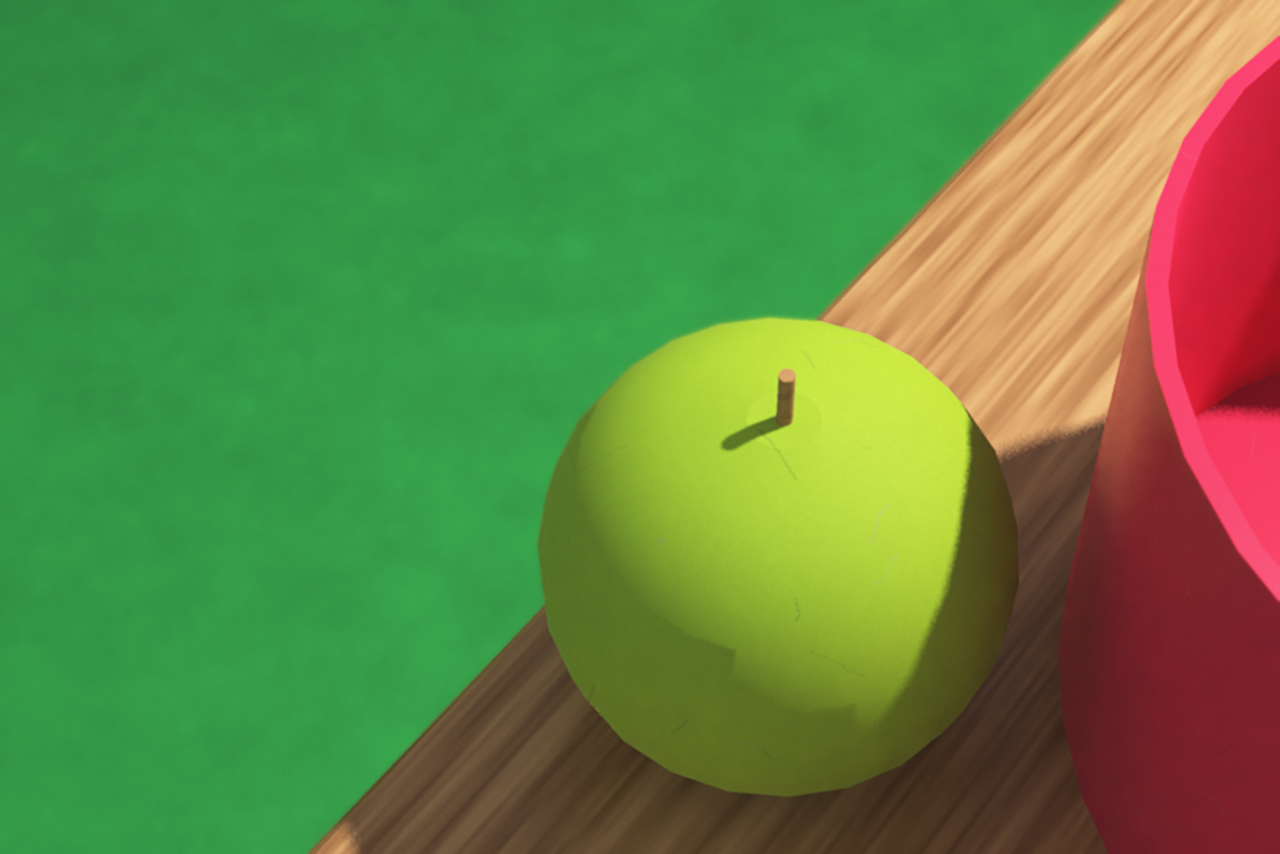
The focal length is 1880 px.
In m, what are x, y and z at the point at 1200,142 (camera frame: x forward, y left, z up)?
(0.271, -0.081, 0.041)

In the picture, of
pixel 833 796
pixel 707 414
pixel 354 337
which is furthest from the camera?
pixel 354 337

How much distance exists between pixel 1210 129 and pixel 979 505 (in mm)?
64

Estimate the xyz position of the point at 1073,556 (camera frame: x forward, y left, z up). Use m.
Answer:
(0.341, -0.079, -0.024)

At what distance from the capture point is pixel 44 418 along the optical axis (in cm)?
127.4

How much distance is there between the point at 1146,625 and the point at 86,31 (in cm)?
140.2

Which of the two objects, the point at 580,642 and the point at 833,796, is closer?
the point at 580,642

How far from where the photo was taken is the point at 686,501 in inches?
10.60

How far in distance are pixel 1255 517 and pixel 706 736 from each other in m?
0.125

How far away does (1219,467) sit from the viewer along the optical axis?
34.8cm

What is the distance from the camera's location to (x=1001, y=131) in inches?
16.12

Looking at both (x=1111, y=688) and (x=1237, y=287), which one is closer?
(x=1111, y=688)

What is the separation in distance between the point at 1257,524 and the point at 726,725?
0.403 feet

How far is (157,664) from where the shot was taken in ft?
3.784

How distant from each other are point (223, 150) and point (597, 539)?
1217 mm

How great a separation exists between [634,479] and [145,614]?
959mm

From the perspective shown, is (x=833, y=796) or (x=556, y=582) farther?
(x=833, y=796)

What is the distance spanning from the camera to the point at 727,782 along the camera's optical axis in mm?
285

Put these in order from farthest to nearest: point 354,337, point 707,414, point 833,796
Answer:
point 354,337 → point 833,796 → point 707,414

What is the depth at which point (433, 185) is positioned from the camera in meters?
1.402

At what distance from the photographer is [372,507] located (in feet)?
4.010

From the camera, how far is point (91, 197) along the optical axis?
4.602ft

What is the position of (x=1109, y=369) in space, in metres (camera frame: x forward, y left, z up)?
(0.368, -0.092, 0.011)
